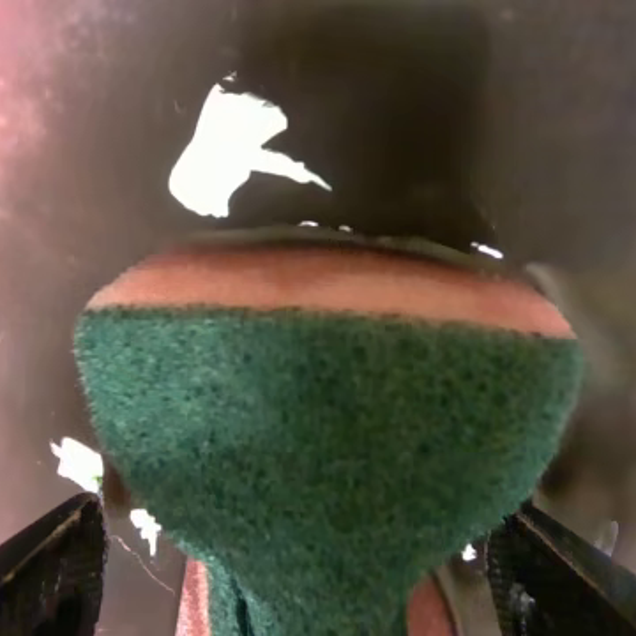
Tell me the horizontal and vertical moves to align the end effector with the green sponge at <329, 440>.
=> Pointing the fingers straight at the green sponge at <329, 440> calls for a shift of 0.4 centimetres right and 3.4 centimetres up.
